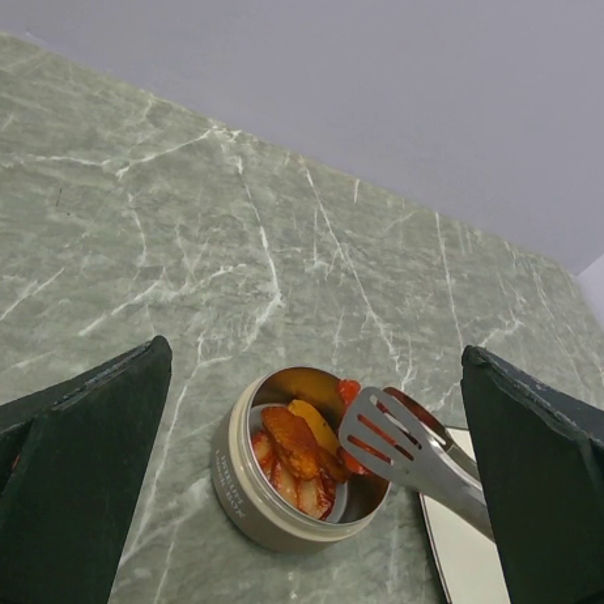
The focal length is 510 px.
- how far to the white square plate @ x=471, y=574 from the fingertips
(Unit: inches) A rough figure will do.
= 12
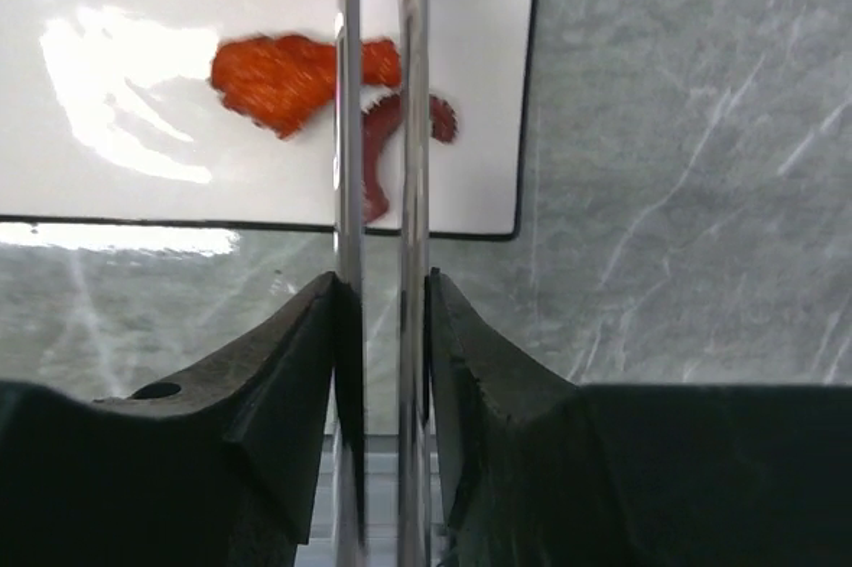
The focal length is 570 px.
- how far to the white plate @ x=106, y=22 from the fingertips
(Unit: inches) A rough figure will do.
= 6
